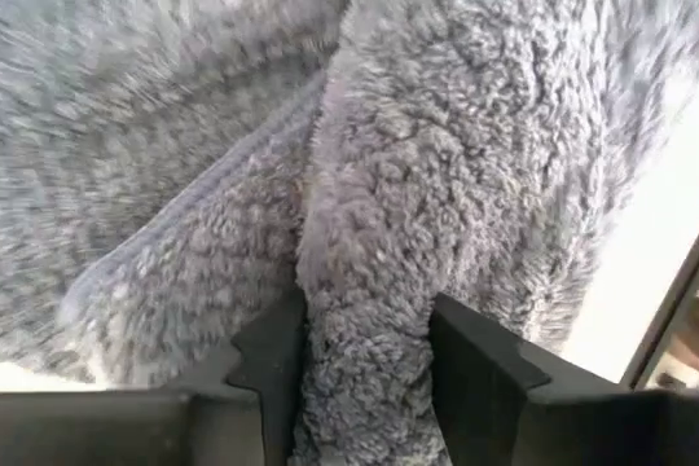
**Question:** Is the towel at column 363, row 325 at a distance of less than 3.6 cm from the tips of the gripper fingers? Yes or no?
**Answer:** Yes.

